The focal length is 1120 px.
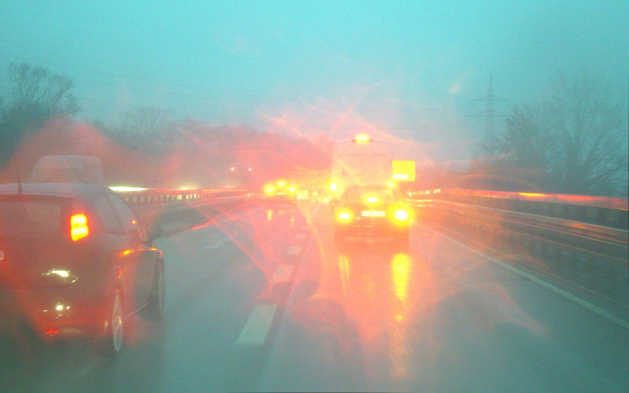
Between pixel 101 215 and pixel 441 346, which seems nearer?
pixel 101 215

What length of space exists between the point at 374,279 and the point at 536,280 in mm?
7567

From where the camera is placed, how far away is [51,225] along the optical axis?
315 inches

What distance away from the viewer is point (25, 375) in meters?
7.57

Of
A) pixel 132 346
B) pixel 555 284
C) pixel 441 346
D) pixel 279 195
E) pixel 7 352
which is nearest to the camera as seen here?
pixel 7 352

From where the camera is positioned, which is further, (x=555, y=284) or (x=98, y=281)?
(x=555, y=284)

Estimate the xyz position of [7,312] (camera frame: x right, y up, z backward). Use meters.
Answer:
(-2.05, -0.80, -7.55)

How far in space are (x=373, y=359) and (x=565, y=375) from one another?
5.32 ft

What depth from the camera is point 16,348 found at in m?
7.54

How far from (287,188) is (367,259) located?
4156 cm

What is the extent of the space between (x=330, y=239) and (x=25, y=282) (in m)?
16.7

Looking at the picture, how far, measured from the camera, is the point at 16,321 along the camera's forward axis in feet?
24.9

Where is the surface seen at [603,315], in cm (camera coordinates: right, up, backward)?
(332, -139, -1277)

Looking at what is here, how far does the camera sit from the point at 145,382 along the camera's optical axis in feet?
25.7

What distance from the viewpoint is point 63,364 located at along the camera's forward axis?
25.3 ft

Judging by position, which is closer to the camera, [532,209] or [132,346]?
[132,346]

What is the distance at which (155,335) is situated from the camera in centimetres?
981

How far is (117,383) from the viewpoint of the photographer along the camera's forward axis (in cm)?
790

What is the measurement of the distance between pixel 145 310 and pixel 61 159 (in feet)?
9.94

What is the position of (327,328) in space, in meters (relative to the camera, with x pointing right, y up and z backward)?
(0.15, -1.37, -11.40)

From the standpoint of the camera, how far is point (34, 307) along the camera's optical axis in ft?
25.0

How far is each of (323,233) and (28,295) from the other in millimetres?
16580

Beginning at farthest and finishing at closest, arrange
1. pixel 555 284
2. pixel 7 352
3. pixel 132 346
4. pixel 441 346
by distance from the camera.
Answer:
pixel 555 284 → pixel 441 346 → pixel 132 346 → pixel 7 352
